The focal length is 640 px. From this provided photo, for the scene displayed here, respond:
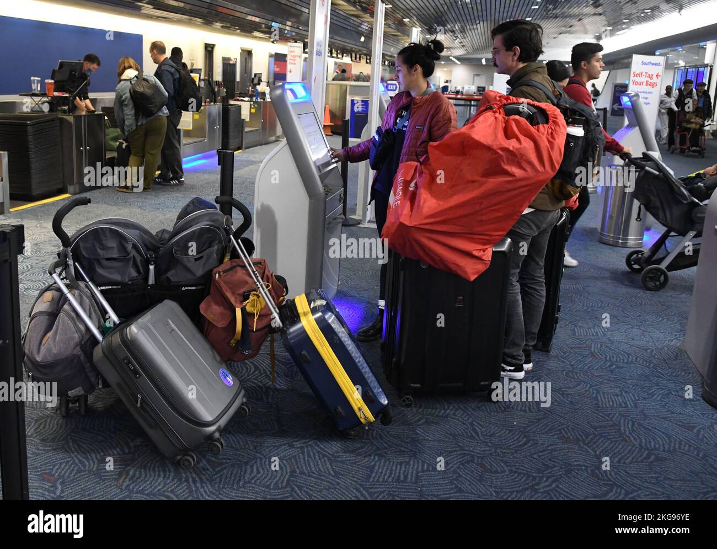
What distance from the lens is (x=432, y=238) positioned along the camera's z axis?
2387 millimetres

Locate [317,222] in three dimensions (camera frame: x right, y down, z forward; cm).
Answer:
(-21, -27, 333)

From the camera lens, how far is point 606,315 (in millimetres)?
3971

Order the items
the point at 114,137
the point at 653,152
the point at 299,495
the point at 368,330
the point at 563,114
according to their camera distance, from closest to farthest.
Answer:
the point at 299,495 → the point at 563,114 → the point at 368,330 → the point at 653,152 → the point at 114,137

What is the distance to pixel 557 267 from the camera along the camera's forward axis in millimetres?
3209

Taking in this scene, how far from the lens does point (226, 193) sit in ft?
10.8

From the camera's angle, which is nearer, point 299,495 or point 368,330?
point 299,495

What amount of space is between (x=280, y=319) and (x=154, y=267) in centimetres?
55

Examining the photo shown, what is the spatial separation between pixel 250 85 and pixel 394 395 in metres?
16.7

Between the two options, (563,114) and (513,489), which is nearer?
(513,489)

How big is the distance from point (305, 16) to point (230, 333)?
1618cm

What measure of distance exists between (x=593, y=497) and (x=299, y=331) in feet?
3.79

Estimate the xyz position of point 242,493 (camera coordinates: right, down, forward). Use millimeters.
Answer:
(-376, 712, 2092)

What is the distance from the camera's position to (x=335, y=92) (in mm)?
15516

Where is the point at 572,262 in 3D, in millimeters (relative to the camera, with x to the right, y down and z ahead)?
(1667, -95, 5016)

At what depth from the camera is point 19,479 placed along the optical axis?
1524 mm

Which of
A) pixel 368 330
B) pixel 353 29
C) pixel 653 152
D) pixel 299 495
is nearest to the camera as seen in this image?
pixel 299 495

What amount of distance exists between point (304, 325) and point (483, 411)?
2.98 ft

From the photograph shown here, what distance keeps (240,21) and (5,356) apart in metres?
14.9

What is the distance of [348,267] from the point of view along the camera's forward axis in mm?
4738

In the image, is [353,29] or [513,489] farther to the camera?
[353,29]

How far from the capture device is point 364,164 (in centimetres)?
574

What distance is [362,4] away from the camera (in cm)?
1523
